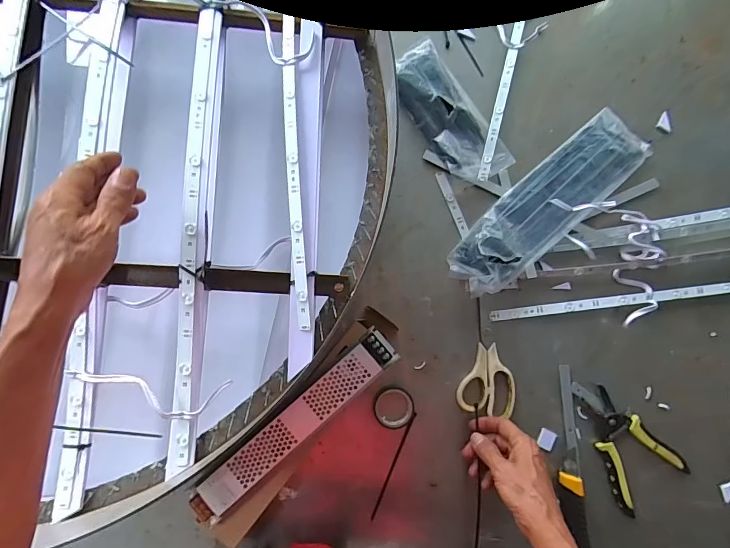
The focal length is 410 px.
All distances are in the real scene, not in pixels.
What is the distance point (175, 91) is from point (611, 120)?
2.053ft

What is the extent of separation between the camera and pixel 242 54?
22.97 inches

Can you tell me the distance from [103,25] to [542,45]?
23.06 inches

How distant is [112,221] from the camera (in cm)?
32.7

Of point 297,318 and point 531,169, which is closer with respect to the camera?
point 297,318

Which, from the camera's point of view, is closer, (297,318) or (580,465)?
(297,318)

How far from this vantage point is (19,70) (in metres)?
0.459

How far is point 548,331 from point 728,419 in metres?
0.288

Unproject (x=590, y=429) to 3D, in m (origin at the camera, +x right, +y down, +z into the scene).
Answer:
(0.309, 0.213, 0.556)

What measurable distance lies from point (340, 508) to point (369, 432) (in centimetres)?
10.8

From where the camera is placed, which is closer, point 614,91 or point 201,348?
point 201,348

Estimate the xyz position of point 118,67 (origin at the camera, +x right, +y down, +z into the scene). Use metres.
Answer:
(-0.285, -0.239, 0.470)

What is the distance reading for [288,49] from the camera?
0.474 m

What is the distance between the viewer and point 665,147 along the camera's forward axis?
1.974 ft

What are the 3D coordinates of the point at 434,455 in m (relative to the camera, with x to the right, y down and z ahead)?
(0.094, 0.247, 0.553)

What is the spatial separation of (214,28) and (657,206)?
642mm

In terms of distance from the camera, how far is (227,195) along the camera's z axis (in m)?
0.566

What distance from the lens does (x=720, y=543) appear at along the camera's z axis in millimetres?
554

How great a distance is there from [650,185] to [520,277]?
0.813ft

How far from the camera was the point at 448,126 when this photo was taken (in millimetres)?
573

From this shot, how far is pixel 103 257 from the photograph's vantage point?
1.062 ft
